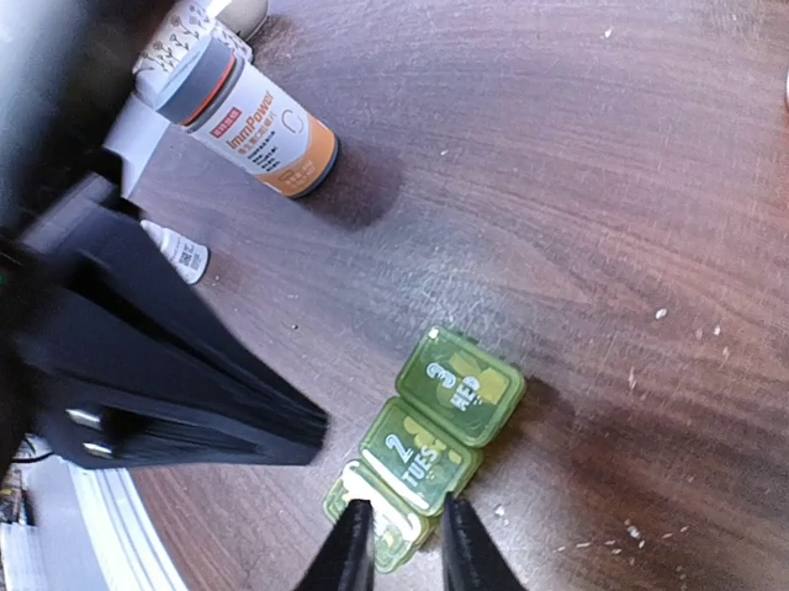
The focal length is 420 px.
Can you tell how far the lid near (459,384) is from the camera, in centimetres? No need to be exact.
around 13 centimetres
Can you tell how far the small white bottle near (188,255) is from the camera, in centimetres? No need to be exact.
around 29 centimetres
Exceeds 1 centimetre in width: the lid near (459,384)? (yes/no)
yes
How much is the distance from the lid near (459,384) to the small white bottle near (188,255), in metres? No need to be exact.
around 0.24 metres
